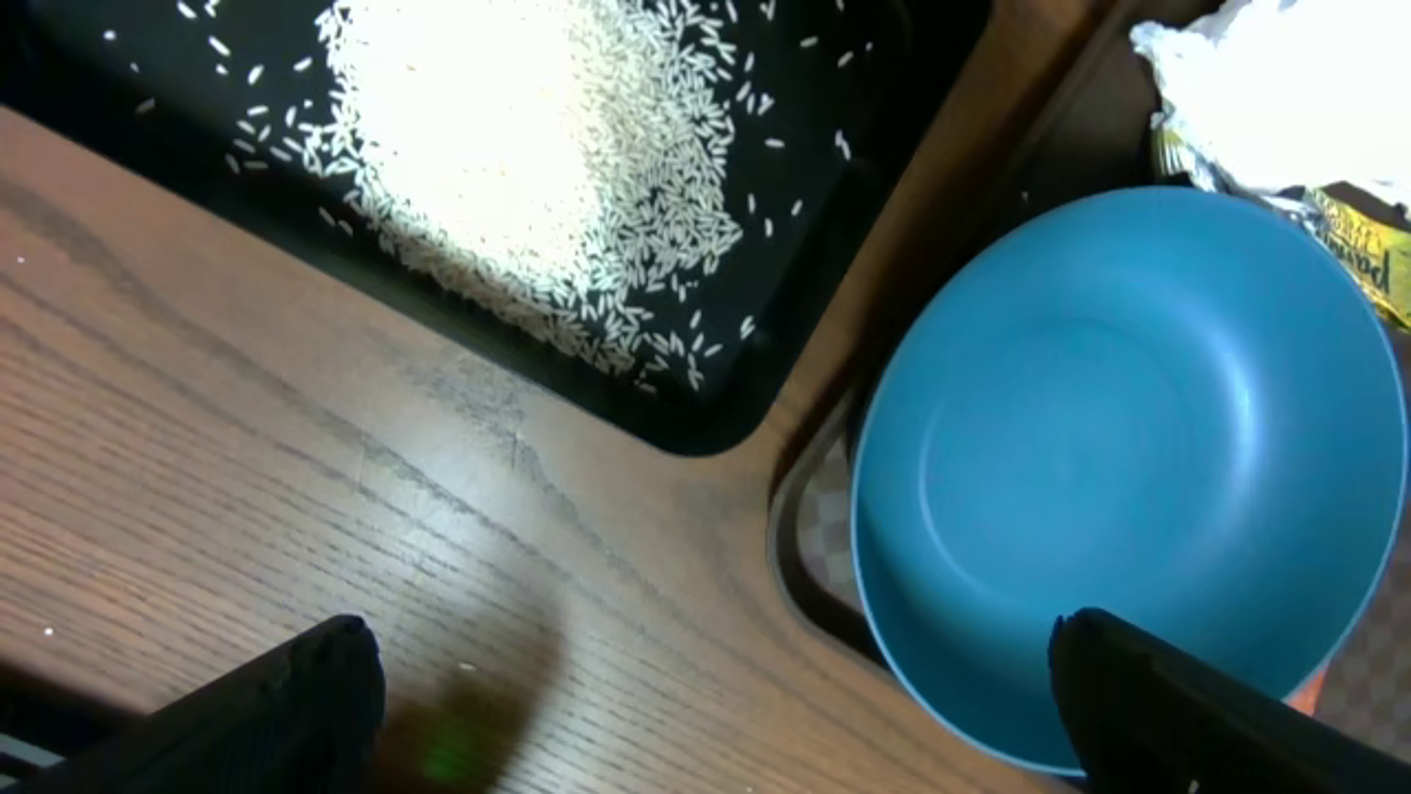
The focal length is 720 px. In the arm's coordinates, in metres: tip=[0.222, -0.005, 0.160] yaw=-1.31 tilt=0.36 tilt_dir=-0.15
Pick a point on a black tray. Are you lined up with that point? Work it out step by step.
Black tray: at (71, 84)
Where the gripper would land: (644, 450)
Offset right in the image ≈ -0.175 m
Offset up in the image ≈ 0.112 m
Image right, in the arm's axes = (cos(yaw), sin(yaw)) = (cos(-1.31), sin(-1.31)) = (0.258, -0.966)
Image up, in the arm's axes = (-sin(yaw), cos(yaw)) = (0.966, 0.258)
Move = offset right · image right + offset up · image up = -0.175 · (0.258, -0.966) + 0.112 · (0.966, 0.258) = (0.063, 0.198) m
Target = tip + move = (0.222, -0.005) + (0.063, 0.198) = (0.285, 0.193) m
Distance to move = √(0.063² + 0.198²) = 0.208 m
Lined up (within 0.02 m)? 0.208 ≥ 0.02, so no
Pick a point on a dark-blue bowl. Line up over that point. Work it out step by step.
Dark-blue bowl: at (1134, 448)
Where the gripper would land: (644, 450)
Offset right in the image ≈ 0.196 m
Offset up in the image ≈ -0.009 m
Image right, in the arm's axes = (cos(yaw), sin(yaw)) = (cos(-1.31), sin(-1.31)) = (0.258, -0.966)
Image up, in the arm's axes = (-sin(yaw), cos(yaw)) = (0.966, 0.258)
Move = offset right · image right + offset up · image up = 0.196 · (0.258, -0.966) + (-0.009) · (0.966, 0.258) = (0.042, -0.192) m
Target = tip + move = (0.222, -0.005) + (0.042, -0.192) = (0.264, -0.197) m
Distance to move = √(0.042² + (-0.192)²) = 0.197 m
Lined up already (within 0.02 m)? 0.197 ≥ 0.02, so no
